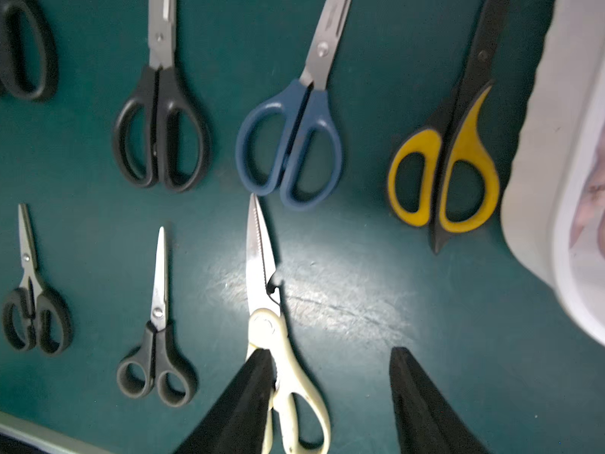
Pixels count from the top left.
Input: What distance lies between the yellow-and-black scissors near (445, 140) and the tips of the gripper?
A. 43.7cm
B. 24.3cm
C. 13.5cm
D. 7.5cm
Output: C
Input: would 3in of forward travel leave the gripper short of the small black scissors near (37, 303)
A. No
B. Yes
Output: B
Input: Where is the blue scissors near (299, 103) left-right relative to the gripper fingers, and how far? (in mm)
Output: 18mm to the left
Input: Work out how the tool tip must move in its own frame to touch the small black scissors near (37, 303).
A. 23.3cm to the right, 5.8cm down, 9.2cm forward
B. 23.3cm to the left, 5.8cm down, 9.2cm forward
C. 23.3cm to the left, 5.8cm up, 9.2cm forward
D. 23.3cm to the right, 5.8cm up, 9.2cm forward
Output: B
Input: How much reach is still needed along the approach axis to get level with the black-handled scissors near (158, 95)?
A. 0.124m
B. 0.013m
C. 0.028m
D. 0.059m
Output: A
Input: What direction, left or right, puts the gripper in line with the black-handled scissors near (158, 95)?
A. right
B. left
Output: B
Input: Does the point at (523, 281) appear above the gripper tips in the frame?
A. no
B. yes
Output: B
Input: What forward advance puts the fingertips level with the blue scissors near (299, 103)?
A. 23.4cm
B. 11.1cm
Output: B
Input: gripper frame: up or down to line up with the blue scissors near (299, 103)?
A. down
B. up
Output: B
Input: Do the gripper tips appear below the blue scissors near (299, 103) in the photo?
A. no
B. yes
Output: B
